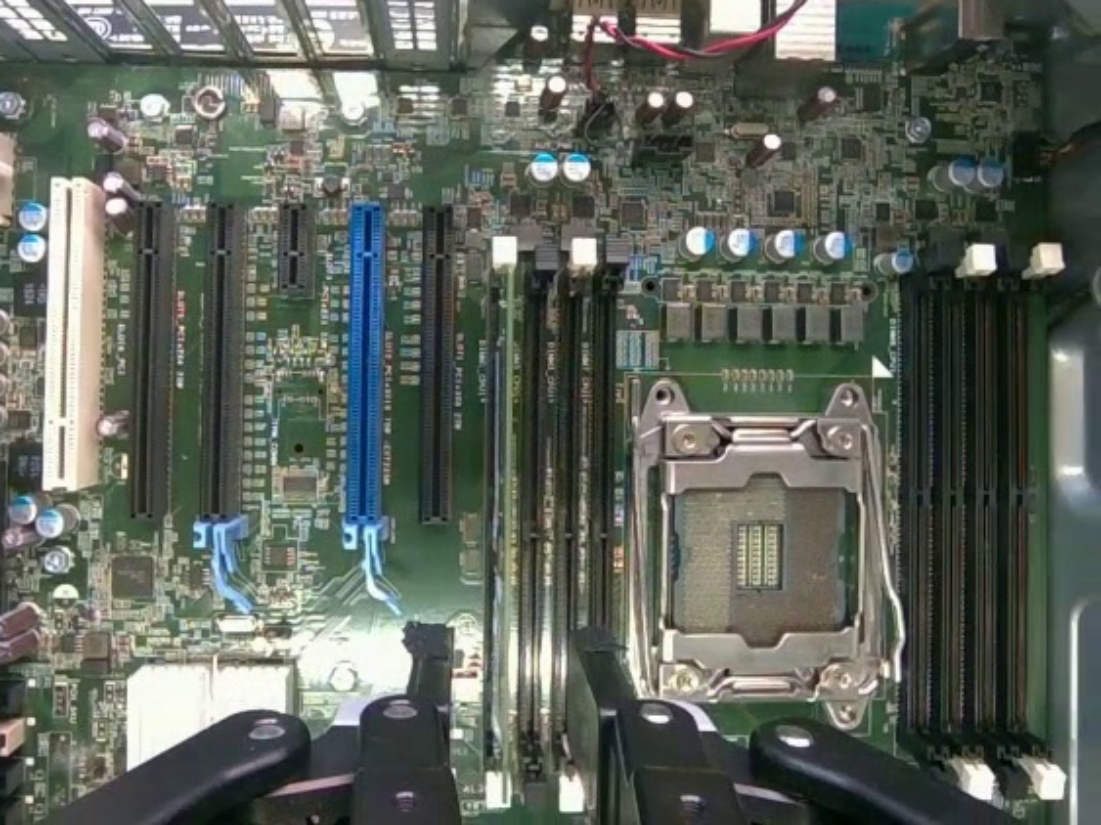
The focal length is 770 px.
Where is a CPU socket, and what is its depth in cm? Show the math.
Pixel: (759, 556)
Edge pixels: (763, 699), (769, 415)
Span in the image = sqrt((769 - 763)^2 + (699 - 415)^2) = 284 px
Physical span ≈ 8.3 cm
Depth = focal length * physical span / span in the image = 770 * 8.3 / 284 = 22.5 cm
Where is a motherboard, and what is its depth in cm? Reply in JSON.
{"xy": [511, 354], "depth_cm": 22.5}
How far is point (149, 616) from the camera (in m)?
0.222
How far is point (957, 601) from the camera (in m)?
0.228
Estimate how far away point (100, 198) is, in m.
0.218
